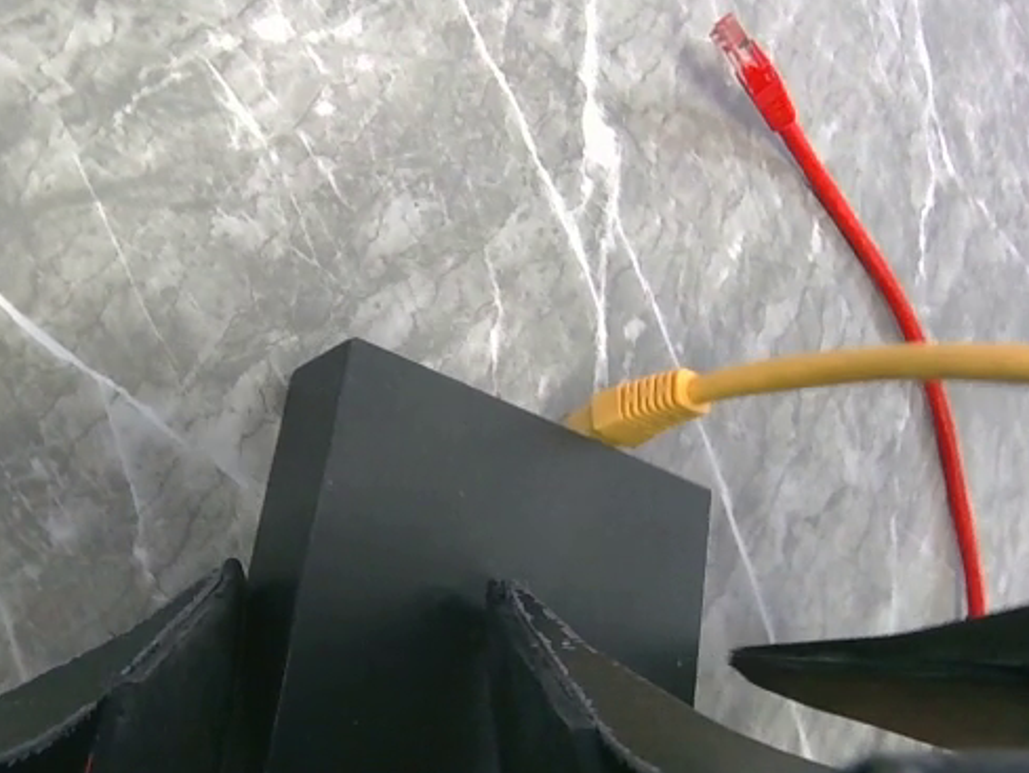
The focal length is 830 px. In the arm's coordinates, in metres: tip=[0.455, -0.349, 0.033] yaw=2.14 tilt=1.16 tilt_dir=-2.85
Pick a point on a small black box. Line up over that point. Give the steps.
Small black box: at (463, 510)
Spot straight below the gripper: (364, 591)
Offset right in the image: about 0.015 m
Offset up in the image: about 0.016 m
Image right, in the arm's axes = (cos(yaw), sin(yaw)) = (cos(2.14), sin(2.14)) = (-0.539, 0.842)
Image up, in the arm's axes = (-sin(yaw), cos(yaw)) = (-0.842, -0.539)
Move = offset right * image right + offset up * image up = 0.015 * (-0.539, 0.842) + 0.016 * (-0.842, -0.539) = (-0.022, 0.004) m
Target = tip + move = (0.455, -0.349) + (-0.022, 0.004) = (0.433, -0.345) m
Length of the move = sqrt((-0.022)^2 + 0.004^2) = 0.022 m
Already lined up (within 0.02 m)? 0.022 >= 0.02, so no
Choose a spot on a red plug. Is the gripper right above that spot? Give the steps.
Red plug: at (741, 43)
Spot straight below the gripper: (364, 591)
Offset right in the image: about 0.136 m
Offset up in the image: about 0.181 m
Image right, in the arm's axes = (cos(yaw), sin(yaw)) = (cos(2.14), sin(2.14)) = (-0.539, 0.842)
Image up, in the arm's axes = (-sin(yaw), cos(yaw)) = (-0.842, -0.539)
Move = offset right * image right + offset up * image up = 0.136 * (-0.539, 0.842) + 0.181 * (-0.842, -0.539) = (-0.226, 0.017) m
Target = tip + move = (0.455, -0.349) + (-0.226, 0.017) = (0.229, -0.332) m
Length of the move = sqrt((-0.226)^2 + 0.017^2) = 0.227 m
Lined up (within 0.02 m)? 0.227 >= 0.02, so no
